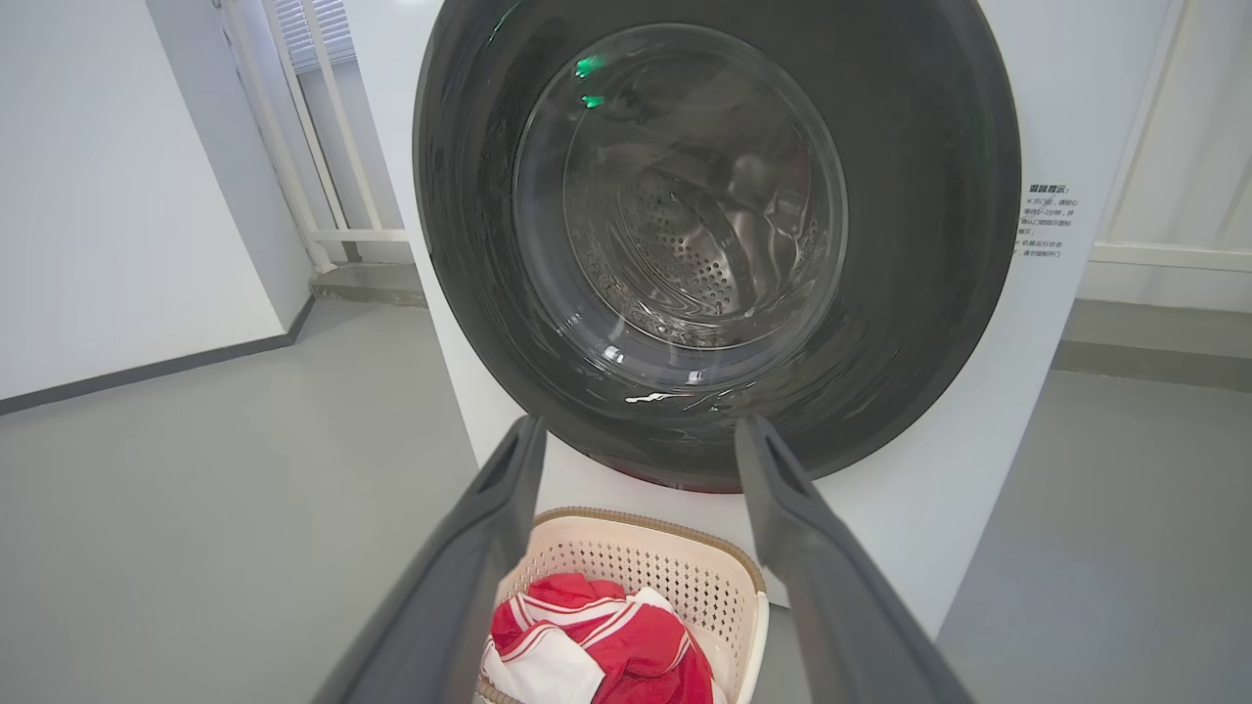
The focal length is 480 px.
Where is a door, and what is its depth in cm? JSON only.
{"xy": [929, 196], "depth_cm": 27.3}
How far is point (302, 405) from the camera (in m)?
1.09
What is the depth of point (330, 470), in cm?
86.9
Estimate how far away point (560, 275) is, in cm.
46.9
